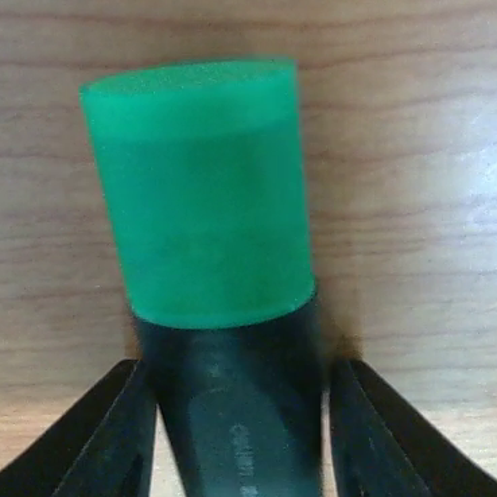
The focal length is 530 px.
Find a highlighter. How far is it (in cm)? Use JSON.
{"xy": [195, 139], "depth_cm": 6.3}
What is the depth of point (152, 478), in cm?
10.8
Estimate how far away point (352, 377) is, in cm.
8.2
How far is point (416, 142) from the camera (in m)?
0.074
